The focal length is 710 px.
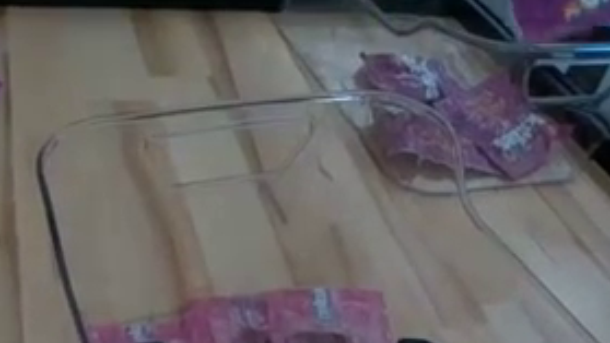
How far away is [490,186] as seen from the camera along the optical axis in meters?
0.470

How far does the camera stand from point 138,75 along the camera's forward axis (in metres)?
0.486

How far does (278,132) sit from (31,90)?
0.161m

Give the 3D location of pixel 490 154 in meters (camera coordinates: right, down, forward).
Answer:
(0.119, -0.010, 0.492)

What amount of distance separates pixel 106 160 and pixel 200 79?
116 millimetres

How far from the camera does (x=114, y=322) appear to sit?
31.4 cm

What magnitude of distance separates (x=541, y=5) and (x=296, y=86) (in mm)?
168

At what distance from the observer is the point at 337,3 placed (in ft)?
2.053

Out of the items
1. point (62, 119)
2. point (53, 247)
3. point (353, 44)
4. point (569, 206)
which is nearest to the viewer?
point (53, 247)

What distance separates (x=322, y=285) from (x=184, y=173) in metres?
0.107

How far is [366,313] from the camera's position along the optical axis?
33.0cm

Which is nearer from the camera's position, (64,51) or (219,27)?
(64,51)

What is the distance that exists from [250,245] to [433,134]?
173 mm

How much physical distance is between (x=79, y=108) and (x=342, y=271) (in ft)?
0.644

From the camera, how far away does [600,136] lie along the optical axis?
20.63 inches

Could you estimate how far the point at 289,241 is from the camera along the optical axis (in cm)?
38.7

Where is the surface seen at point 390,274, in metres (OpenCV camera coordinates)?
(0.044, 0.055, 0.384)

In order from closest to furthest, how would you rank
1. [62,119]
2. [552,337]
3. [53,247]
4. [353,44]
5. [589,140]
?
[53,247]
[552,337]
[62,119]
[589,140]
[353,44]

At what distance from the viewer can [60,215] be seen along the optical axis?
1.183 ft

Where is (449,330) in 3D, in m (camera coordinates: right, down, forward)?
(0.070, 0.079, 0.360)

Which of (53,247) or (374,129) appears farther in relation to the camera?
(374,129)

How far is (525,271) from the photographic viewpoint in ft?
1.351

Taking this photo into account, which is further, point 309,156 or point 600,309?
point 309,156
